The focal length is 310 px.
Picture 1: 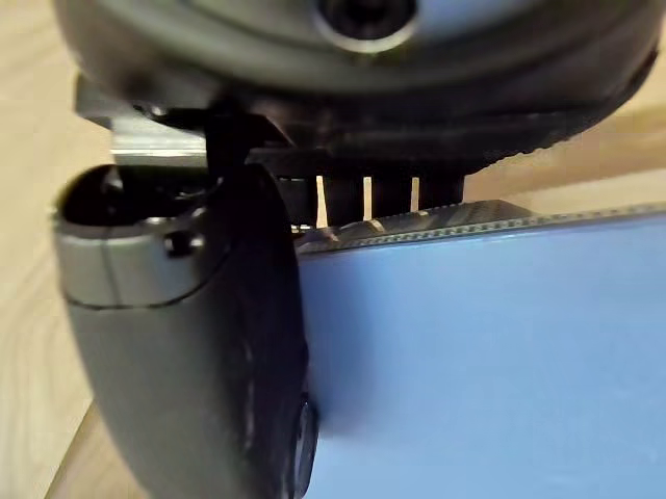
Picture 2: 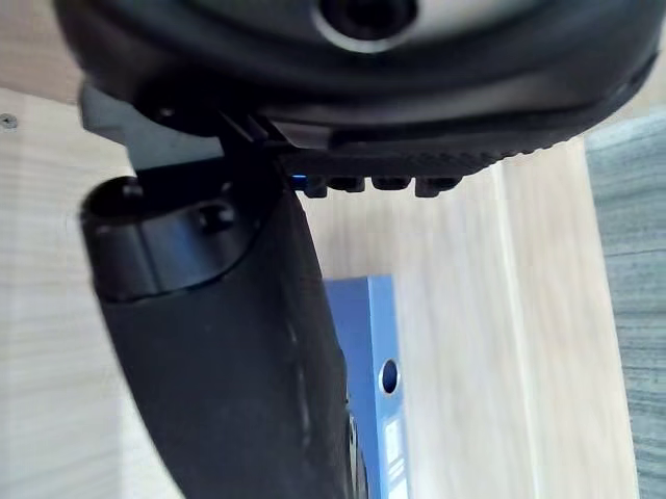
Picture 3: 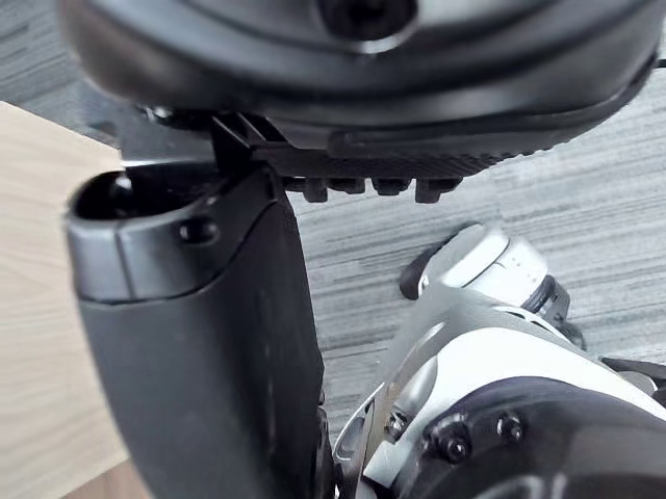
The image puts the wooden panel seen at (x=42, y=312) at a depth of 312 mm.
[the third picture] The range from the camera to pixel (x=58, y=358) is 320 mm.
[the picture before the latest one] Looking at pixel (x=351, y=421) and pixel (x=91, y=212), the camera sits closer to pixel (x=91, y=212).
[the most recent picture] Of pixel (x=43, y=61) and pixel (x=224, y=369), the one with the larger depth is pixel (x=43, y=61).
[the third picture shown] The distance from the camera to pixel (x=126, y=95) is 51 mm.
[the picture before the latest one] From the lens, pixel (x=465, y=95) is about 48 mm away.
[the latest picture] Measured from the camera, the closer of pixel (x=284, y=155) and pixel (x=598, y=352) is pixel (x=284, y=155).
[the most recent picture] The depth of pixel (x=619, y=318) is 483 mm.
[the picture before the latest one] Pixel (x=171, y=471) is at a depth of 61 mm.
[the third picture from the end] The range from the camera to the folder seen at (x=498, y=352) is 77 mm.
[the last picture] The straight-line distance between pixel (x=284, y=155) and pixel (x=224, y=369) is 48 mm.
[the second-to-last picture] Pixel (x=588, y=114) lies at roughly 53 mm from the camera.
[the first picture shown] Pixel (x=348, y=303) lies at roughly 79 mm from the camera.
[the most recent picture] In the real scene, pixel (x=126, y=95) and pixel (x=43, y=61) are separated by 1055 mm, point to point.
